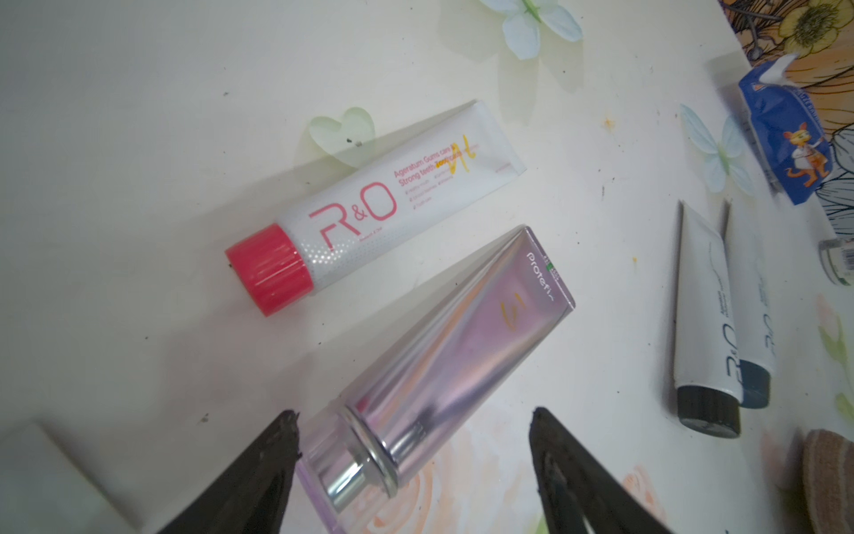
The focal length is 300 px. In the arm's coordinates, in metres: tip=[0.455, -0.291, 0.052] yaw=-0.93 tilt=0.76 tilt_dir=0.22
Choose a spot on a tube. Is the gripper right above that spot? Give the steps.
Tube: pixel (419, 418)
Going straight down, the gripper lands at: (397, 409)
Error right in the picture: about 0.010 m
Error up in the picture: about -0.004 m
Picture right, in the arm's axes = (cos(yaw), sin(yaw)) = (cos(-0.93), sin(-0.93)) = (0.598, -0.802)
Picture up, in the arm's axes = (-sin(yaw), cos(yaw)) = (0.802, 0.598)
Move = error right * picture right + error up * picture up = 0.010 * (0.598, -0.802) + (-0.004) * (0.802, 0.598) = (0.003, -0.010) m
New position = tip + move = (0.455, -0.291) + (0.003, -0.010) = (0.458, -0.301) m
Length of the move = sqrt(0.003^2 + (-0.010)^2) = 0.010 m
Lined up (within 0.02 m)? 0.010 < 0.02, so yes
